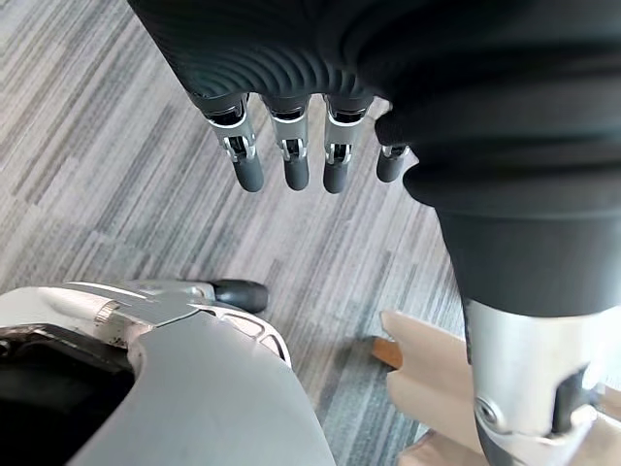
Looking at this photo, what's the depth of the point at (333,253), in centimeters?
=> It's roughly 61cm from the lens.
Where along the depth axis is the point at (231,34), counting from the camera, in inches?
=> About 3in.
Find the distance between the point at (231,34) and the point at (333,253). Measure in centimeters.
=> roughly 55cm
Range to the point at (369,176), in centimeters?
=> Approximately 65cm.
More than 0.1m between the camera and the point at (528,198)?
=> Nope.
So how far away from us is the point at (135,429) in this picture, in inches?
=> Depth: 4in.
